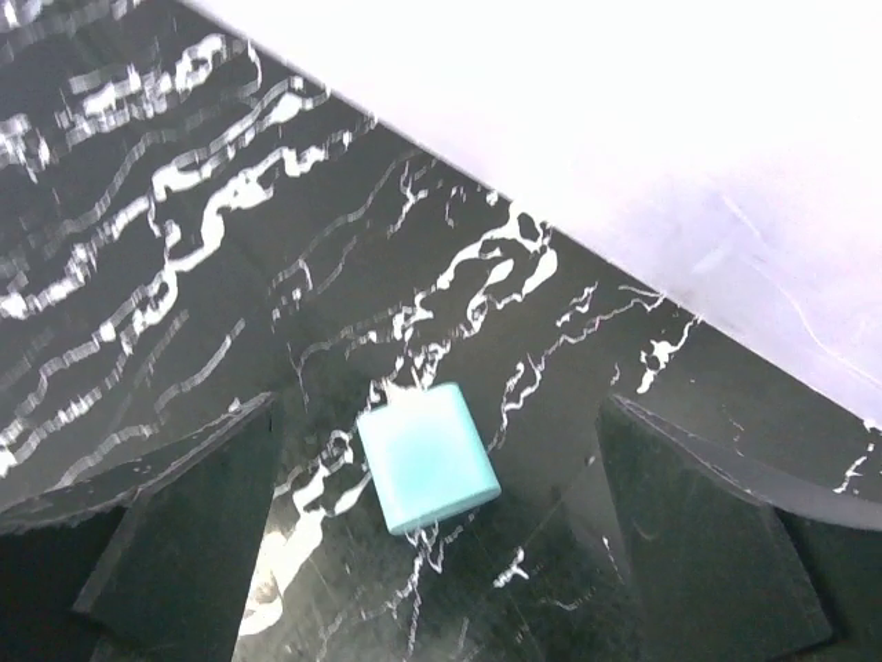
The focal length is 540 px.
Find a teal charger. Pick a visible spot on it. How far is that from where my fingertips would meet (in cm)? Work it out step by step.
Where the fingertips would meet: pixel (440, 407), depth ≈ 14.9 cm
Teal charger: pixel (427, 457), depth ≈ 19.3 cm
Ahead = object depth - fingertip depth = 19.3 - 14.9 = 4.4 cm
Right of the fingertips ≈ -0.5 cm
Down from the fingertips ≈ 2.4 cm
Total distance = sqrt(ahead^2 + right^2 + down^2) = sqrt(4.4^2 + (-0.5)^2 + 2.4^2) = 5.0 cm
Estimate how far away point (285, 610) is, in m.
0.200
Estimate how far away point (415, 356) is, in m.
0.238
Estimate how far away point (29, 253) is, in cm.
28.1
